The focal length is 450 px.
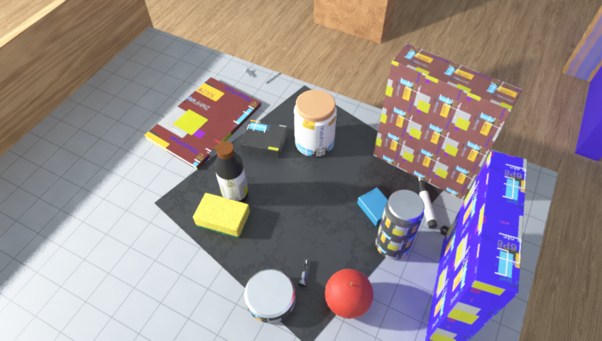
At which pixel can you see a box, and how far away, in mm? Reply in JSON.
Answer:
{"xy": [373, 205], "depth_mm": 863}

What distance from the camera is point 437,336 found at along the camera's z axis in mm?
687

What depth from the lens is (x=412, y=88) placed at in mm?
768

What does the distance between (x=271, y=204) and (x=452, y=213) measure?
0.355 m

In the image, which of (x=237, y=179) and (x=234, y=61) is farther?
(x=234, y=61)

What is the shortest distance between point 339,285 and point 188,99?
0.579 meters

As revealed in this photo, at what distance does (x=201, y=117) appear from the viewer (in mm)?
1013

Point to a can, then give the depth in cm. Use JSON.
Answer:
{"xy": [270, 295], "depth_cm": 74.8}

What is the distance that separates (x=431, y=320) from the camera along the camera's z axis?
725 millimetres

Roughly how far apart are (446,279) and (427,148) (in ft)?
0.853

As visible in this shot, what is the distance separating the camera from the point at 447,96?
73.7 cm

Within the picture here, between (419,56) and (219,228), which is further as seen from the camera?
(219,228)

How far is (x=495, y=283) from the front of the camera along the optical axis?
1.676 feet

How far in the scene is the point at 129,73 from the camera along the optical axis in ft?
3.672

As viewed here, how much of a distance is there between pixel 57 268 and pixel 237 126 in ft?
1.467

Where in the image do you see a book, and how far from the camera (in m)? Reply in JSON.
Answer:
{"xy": [203, 122], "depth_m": 1.004}

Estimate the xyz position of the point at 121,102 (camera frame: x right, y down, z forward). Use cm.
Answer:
(-42.2, -16.0, 106.1)

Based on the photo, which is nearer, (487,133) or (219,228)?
(487,133)

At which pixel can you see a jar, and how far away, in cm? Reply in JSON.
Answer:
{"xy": [315, 122], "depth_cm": 87.4}

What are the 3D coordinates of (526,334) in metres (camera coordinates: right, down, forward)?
(0.678, 0.494, 1.354)

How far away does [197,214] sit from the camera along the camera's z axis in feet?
2.759
